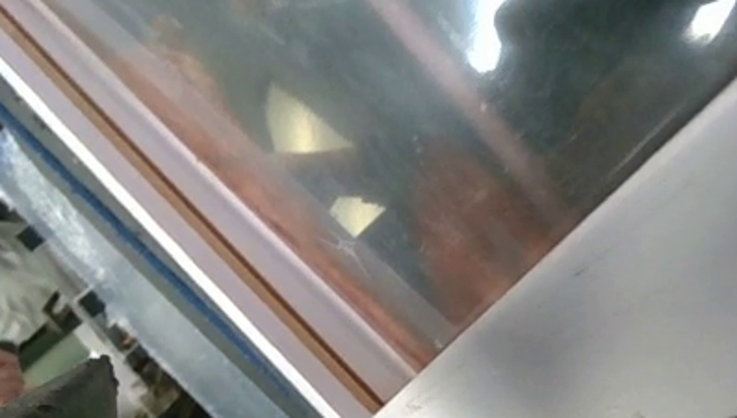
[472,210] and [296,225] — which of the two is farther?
[296,225]

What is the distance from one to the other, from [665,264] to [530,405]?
48mm

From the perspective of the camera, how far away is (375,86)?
135 mm

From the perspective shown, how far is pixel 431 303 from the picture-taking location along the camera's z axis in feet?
0.573

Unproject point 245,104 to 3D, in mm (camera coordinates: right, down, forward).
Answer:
(-27, -23, 180)

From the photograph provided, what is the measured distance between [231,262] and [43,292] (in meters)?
2.953

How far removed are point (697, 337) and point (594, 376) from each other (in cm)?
2.2

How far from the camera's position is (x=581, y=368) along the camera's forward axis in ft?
0.354

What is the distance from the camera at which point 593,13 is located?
0.090m

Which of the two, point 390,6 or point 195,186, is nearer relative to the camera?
point 390,6

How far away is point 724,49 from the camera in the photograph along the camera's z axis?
0.079 metres

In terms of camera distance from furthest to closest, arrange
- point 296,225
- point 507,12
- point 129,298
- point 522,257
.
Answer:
1. point 129,298
2. point 296,225
3. point 522,257
4. point 507,12

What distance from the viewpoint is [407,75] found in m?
0.125

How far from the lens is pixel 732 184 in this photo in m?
0.072

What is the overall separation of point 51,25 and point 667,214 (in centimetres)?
21.6

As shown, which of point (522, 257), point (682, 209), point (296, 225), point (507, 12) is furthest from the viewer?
point (296, 225)

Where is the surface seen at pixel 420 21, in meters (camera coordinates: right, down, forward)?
(0.007, -0.026, 0.114)

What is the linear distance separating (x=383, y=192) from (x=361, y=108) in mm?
20

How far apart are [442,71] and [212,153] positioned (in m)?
0.112

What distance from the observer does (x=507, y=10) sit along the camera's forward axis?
0.327 feet

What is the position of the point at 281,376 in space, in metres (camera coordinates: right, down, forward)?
(-0.043, 0.082, 0.391)

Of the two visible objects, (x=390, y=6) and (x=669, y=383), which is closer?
(x=669, y=383)

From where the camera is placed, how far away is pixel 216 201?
0.224 m
